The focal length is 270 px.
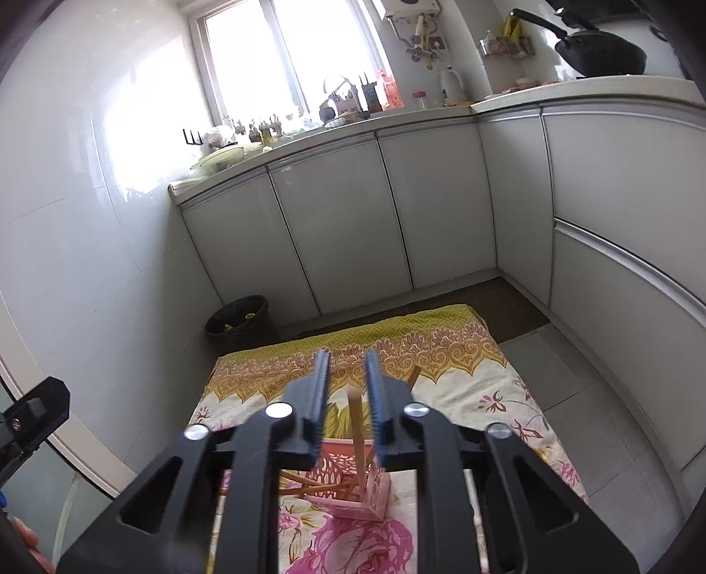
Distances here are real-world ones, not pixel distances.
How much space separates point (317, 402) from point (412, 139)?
989 millimetres

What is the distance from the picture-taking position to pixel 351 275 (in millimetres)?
1077

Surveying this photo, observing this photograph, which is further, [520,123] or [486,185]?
[486,185]

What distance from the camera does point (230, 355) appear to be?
0.629 meters

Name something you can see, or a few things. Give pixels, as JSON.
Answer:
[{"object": "chopstick", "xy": [356, 435]}]

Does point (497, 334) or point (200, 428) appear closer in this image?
point (200, 428)

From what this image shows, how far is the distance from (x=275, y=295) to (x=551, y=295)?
1.042m

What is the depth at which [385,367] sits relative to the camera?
47.5 cm

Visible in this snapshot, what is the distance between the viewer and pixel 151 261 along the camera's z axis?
2.325 feet

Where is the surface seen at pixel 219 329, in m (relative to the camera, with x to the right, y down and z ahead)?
(-0.495, 0.144, 0.959)

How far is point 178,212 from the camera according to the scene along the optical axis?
35.57 inches

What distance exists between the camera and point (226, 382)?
54.0cm

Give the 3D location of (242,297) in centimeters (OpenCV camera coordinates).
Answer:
(-42.0, 2.2, 103.5)

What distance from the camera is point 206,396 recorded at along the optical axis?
1.672 ft

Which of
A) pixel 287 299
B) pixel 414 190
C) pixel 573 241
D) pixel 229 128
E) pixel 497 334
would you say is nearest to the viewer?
pixel 573 241

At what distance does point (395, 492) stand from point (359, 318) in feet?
2.991

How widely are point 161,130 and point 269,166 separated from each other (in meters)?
0.571

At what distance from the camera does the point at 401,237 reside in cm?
101.4
